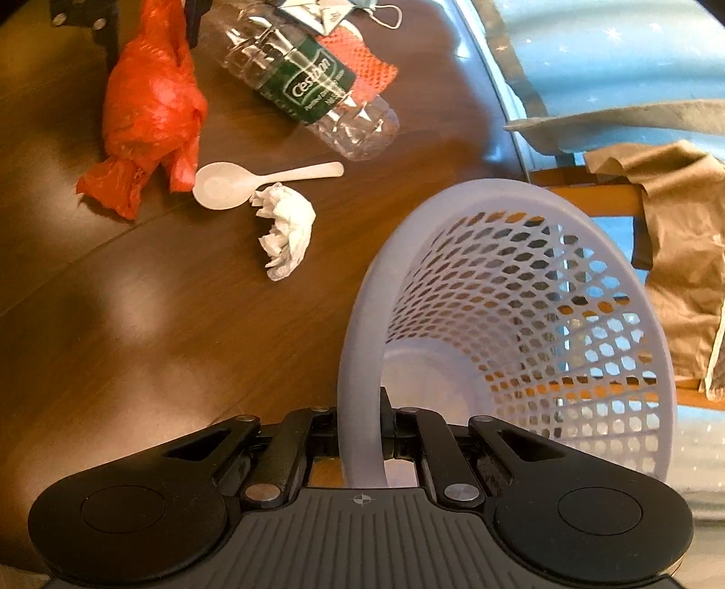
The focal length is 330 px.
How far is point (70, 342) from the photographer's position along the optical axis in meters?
0.147

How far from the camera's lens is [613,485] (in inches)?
1.73

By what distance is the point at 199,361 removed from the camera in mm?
202

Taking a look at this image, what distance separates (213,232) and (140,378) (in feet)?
0.340

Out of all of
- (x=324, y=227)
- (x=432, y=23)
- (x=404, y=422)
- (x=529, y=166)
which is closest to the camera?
(x=404, y=422)

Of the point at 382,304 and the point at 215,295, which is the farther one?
the point at 215,295

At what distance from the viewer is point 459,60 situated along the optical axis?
0.456 meters

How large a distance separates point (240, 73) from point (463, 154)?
316 mm

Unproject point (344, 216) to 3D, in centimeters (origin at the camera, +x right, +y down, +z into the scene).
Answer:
(-0.1, -8.0, 28.4)

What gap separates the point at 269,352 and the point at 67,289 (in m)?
0.144

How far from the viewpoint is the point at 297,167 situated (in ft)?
0.822

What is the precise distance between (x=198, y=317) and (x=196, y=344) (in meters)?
0.017

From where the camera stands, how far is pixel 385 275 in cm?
9.8

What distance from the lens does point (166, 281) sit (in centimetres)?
18.8

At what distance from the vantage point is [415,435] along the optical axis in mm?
81

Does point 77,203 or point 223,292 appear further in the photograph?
point 223,292

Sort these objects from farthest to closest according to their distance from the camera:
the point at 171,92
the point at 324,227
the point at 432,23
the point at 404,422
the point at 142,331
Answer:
the point at 432,23
the point at 324,227
the point at 142,331
the point at 171,92
the point at 404,422

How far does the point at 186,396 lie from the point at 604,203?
0.508m

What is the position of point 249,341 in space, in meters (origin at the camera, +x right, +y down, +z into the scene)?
(-0.065, 0.020, 0.229)

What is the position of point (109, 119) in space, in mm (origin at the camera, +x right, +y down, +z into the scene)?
(-120, -97, 124)

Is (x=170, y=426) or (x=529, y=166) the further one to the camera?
(x=529, y=166)

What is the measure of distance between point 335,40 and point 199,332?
28.4cm

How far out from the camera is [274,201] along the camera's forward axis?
8.47 inches
